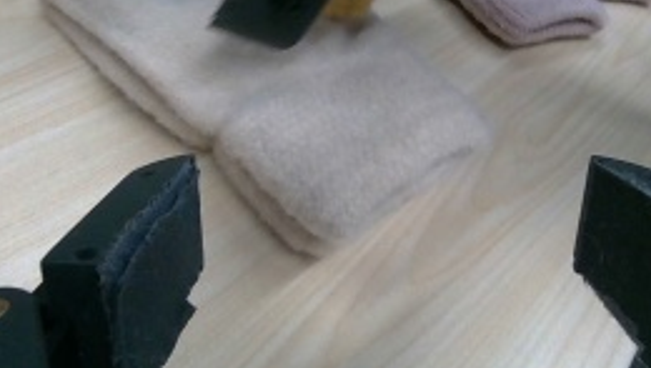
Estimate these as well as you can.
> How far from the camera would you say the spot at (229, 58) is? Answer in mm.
Approx. 185 mm.
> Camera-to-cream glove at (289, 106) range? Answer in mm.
Approx. 176 mm.
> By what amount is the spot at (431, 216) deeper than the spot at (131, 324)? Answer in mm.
Approx. 121 mm.
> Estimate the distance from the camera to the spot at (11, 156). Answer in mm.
Approx. 173 mm.
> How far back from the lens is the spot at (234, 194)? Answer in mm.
Approx. 182 mm.
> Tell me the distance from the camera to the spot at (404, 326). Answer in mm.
Approx. 166 mm.
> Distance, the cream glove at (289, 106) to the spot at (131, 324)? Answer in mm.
Approx. 113 mm.
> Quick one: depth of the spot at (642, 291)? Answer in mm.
Approx. 83 mm.
